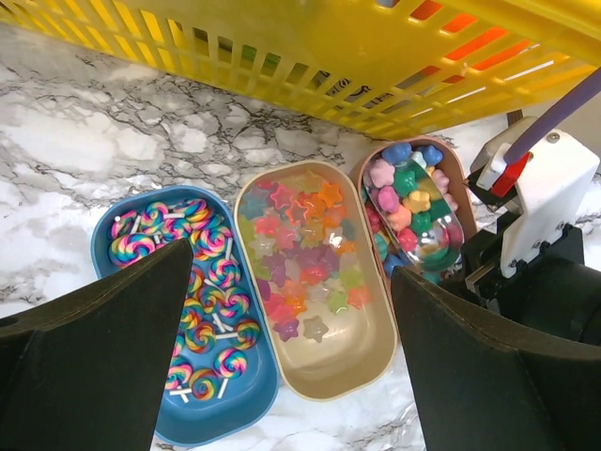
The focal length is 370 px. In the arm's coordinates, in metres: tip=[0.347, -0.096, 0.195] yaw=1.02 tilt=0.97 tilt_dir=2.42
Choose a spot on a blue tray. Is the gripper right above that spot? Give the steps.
Blue tray: pixel (194, 423)
Going straight down, the gripper lands at: (253, 267)
Gap right in the picture: about -0.042 m
Gap up in the picture: about -0.124 m
Picture right, in the arm's axes = (cos(yaw), sin(yaw)) = (cos(1.02), sin(1.02)) = (0.523, 0.852)
Picture up, in the arm's axes = (-sin(yaw), cos(yaw)) = (-0.852, 0.523)
Move = gap right * picture right + gap up * picture up = -0.042 * (0.523, 0.852) + (-0.124) * (-0.852, 0.523) = (0.084, -0.101) m
New position = tip + move = (0.347, -0.096) + (0.084, -0.101) = (0.431, -0.197) m
Distance to move = sqrt(0.084^2 + (-0.101)^2) = 0.131 m
Lined up (within 0.02 m)? 0.131 >= 0.02, so no
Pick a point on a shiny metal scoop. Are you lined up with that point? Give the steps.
Shiny metal scoop: pixel (437, 253)
Going straight down, the gripper lands at: (253, 267)
Gap right in the picture: about 0.169 m
Gap up in the picture: about 0.011 m
Picture right, in the arm's axes = (cos(yaw), sin(yaw)) = (cos(1.02), sin(1.02)) = (0.523, 0.852)
Picture up, in the arm's axes = (-sin(yaw), cos(yaw)) = (-0.852, 0.523)
Move = gap right * picture right + gap up * picture up = 0.169 * (0.523, 0.852) + 0.011 * (-0.852, 0.523) = (0.079, 0.150) m
New position = tip + move = (0.347, -0.096) + (0.079, 0.150) = (0.426, 0.054) m
Distance to move = sqrt(0.079^2 + 0.150^2) = 0.170 m
Lined up (within 0.02 m)? 0.170 >= 0.02, so no
